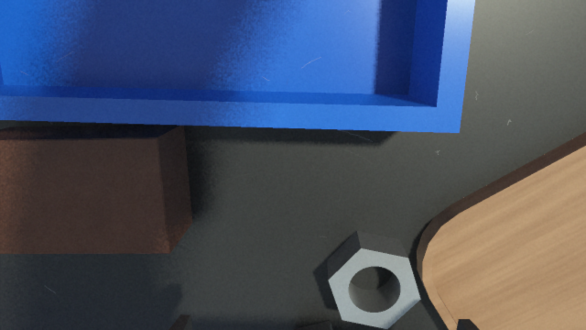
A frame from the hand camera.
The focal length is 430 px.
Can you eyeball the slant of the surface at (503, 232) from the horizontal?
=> approximately 0°
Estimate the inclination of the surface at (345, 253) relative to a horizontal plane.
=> approximately 90°
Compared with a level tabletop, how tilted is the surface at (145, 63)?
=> approximately 0°
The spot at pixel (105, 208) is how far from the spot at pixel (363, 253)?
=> approximately 11.5 centimeters
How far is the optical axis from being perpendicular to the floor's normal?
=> approximately 75°
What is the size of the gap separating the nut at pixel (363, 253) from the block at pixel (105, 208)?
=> approximately 7.2 centimeters
